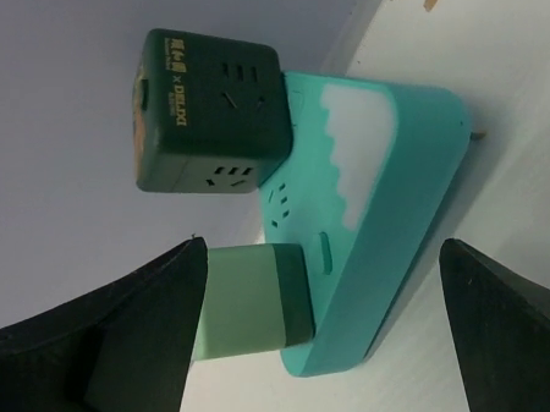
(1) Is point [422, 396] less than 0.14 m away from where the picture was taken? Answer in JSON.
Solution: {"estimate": false}
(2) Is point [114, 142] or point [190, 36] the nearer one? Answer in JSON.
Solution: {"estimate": "point [190, 36]"}
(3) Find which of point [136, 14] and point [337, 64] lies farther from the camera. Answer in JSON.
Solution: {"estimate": "point [337, 64]"}
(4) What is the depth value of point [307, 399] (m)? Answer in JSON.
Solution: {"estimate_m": 0.256}
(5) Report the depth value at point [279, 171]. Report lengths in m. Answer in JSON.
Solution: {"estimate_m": 0.216}
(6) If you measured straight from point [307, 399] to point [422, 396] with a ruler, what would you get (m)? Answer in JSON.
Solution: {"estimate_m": 0.079}
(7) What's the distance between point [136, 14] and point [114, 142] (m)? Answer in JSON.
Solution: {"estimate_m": 0.066}
